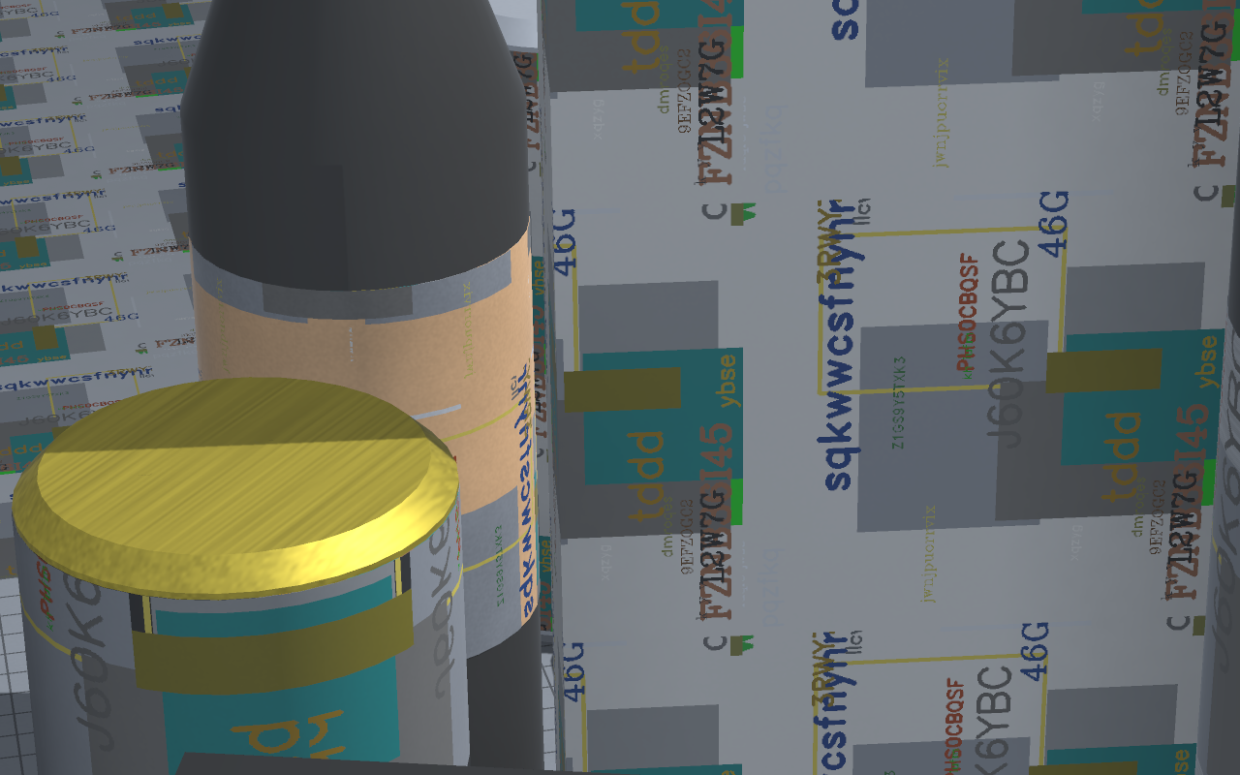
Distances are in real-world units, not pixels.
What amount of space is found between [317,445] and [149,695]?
48 millimetres

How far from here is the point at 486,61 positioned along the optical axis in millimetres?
589

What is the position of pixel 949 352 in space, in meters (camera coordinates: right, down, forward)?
(0.051, -0.005, 0.537)

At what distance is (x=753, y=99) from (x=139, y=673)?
12.4cm

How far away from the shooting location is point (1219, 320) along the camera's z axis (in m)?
0.538

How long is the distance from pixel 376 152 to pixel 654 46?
79 millimetres

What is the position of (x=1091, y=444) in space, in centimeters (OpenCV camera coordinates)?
(7.4, 0.9, 54.6)

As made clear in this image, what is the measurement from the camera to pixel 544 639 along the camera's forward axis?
27.85 inches

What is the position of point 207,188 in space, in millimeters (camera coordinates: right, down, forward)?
(-70, -34, 591)

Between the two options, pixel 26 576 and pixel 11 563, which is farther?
pixel 11 563

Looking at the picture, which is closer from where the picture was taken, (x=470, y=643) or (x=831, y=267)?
(x=831, y=267)

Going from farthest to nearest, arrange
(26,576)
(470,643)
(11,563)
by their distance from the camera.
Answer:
(11,563) → (470,643) → (26,576)

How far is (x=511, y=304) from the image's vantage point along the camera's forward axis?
606 mm

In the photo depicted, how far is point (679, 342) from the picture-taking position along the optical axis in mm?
534

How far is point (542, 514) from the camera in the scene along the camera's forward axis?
27.23 inches

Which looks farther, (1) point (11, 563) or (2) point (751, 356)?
(1) point (11, 563)

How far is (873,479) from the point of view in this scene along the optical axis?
546mm

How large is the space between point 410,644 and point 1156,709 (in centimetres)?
13.5

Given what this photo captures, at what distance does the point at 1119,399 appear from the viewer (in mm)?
543

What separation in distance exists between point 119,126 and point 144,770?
2763 mm

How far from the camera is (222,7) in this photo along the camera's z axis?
586 mm

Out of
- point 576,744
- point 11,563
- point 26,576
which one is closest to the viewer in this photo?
point 26,576

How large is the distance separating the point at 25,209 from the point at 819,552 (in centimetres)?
255.8
